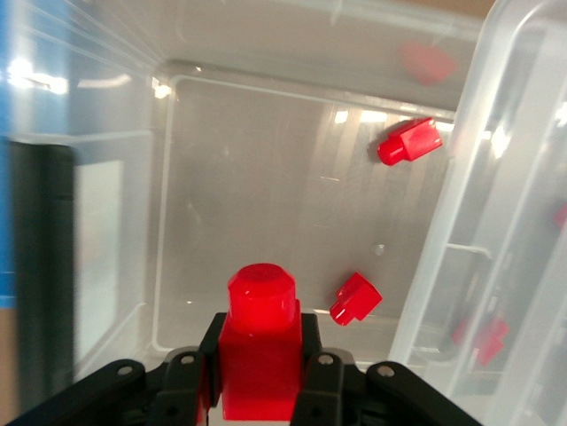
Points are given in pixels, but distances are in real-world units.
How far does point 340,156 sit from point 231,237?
0.145 metres

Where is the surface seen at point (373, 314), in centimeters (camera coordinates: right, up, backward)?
(10.6, -11.9, -41.7)

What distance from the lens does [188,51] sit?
12.71 inches

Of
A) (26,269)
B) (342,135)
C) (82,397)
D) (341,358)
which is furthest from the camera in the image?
(342,135)

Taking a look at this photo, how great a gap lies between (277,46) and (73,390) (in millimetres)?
319

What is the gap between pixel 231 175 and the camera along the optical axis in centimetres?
35.7

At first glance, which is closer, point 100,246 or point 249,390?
point 249,390

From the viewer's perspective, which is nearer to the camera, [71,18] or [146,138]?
[71,18]

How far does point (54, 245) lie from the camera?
0.639 feet

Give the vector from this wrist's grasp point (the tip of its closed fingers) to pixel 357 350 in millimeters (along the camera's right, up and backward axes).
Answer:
(99, -104, -264)

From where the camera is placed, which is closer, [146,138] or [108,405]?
[108,405]

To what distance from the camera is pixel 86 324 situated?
0.266 metres

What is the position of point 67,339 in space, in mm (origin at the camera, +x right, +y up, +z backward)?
(-136, -76, -212)

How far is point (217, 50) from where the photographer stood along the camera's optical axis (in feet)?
1.066

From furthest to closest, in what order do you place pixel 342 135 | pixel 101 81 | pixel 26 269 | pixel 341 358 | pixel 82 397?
1. pixel 342 135
2. pixel 101 81
3. pixel 26 269
4. pixel 341 358
5. pixel 82 397

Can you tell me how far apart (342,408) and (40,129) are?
0.661 feet

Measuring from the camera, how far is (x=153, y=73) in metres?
0.323

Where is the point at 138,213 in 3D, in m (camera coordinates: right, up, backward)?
(-0.149, 0.003, -0.346)

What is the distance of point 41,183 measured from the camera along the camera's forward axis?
0.601ft

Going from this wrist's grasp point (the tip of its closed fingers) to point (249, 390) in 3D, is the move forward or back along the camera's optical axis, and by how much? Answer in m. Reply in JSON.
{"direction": "back", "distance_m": 0.039}

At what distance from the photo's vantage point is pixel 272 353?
12.4cm

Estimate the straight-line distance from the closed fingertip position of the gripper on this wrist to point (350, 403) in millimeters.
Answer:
65

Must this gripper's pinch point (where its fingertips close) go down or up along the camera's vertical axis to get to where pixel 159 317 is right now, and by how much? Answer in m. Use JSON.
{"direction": "down", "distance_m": 0.053}

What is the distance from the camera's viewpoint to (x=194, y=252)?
14.75 inches

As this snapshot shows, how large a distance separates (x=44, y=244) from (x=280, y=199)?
0.222 meters

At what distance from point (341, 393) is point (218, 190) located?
289 mm

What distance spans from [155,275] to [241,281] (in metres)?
0.282
